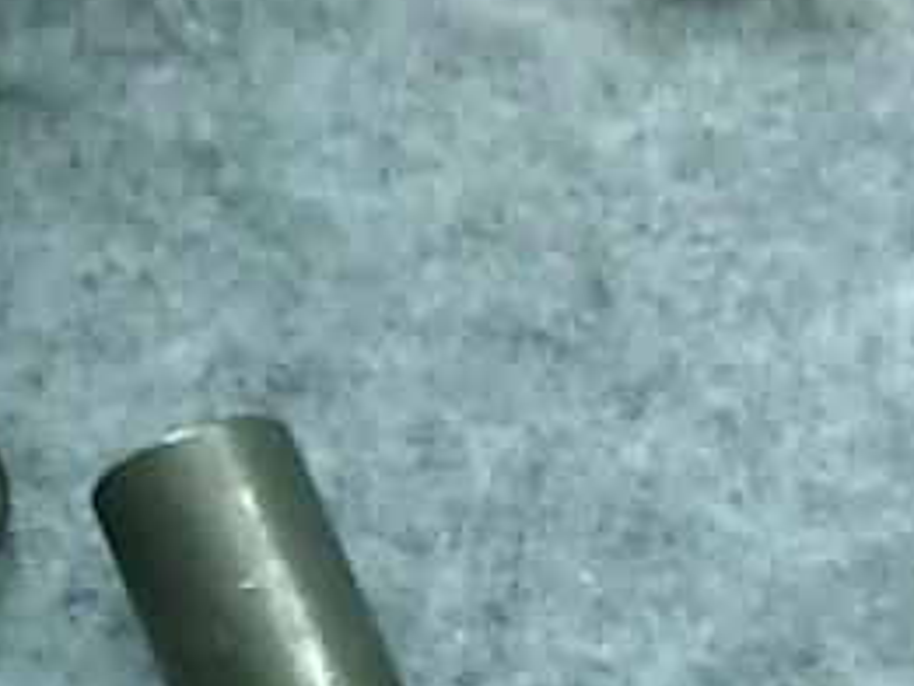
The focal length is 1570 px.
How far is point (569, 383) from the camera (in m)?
0.143
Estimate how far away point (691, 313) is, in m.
0.142
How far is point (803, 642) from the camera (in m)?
0.137
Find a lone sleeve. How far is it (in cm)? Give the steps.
Location: (253, 635)
Edges: (159, 671), (357, 590)
Size in pixels = sqrt((357 - 159)^2 + (671 - 590)^2) = 214 px
Real size ≈ 1.7 cm
Depth = focal length * real size / size in pixels = 1570 * 1.7 / 214 = 12.5 cm
